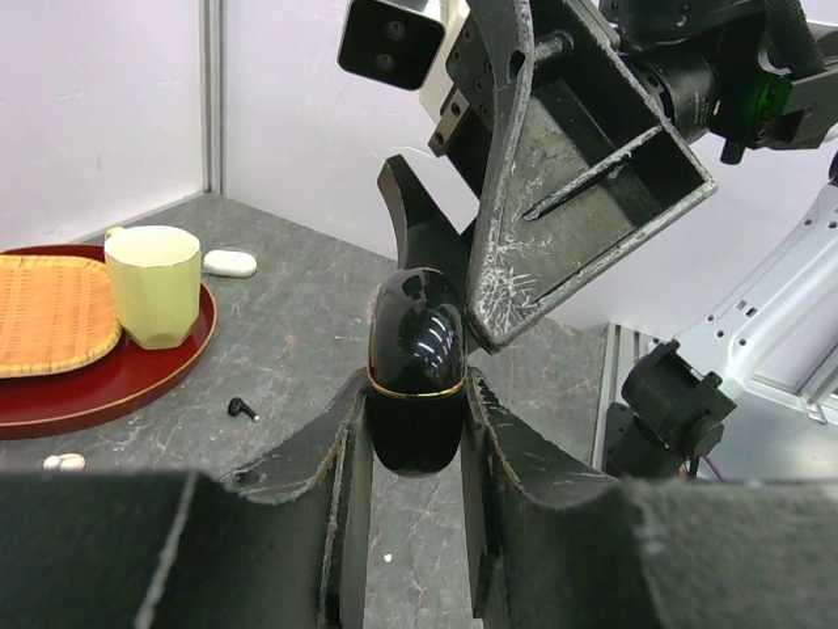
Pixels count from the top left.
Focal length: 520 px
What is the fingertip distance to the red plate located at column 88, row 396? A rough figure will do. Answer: about 18in
